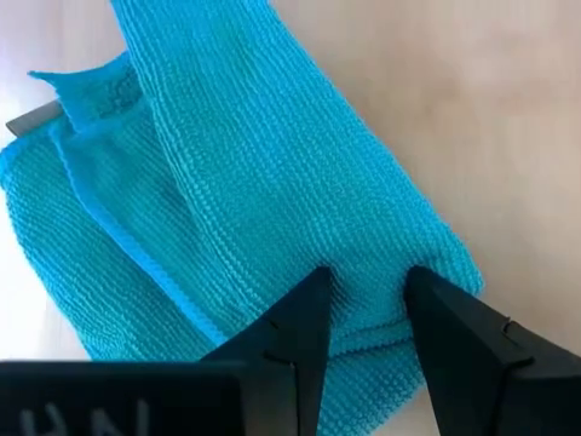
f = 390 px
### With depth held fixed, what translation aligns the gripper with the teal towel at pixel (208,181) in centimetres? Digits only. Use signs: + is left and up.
4.7, 2.9

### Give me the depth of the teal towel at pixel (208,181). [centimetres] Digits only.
10.9

